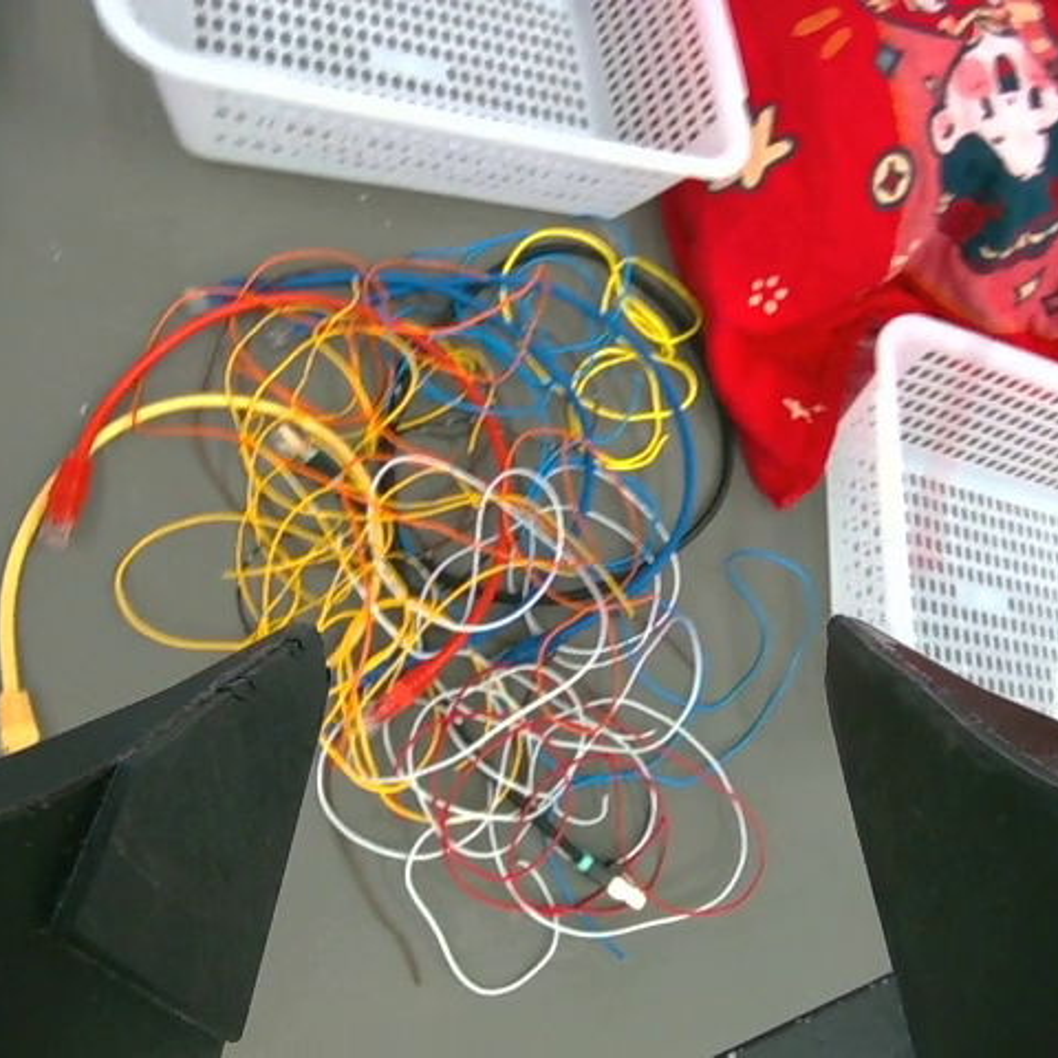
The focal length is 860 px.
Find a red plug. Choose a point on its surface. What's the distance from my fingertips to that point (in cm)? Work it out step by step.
Where the fingertips would meet: pixel (572, 641), depth ≈ 14.9 cm
Red plug: pixel (67, 494), depth ≈ 37.7 cm
Forward = object depth − fingertip depth = 37.7 − 14.9 = 22.8 cm
Right of the fingertips ≈ -22.1 cm
Down from the fingertips ≈ -3.5 cm
Total distance = √(forward² + right² + down²) = √(22.8² + (-22.1)² + (-3.5)²) = 31.9 cm
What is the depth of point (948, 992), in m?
0.100
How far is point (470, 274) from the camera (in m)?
0.514
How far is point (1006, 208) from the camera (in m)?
0.574
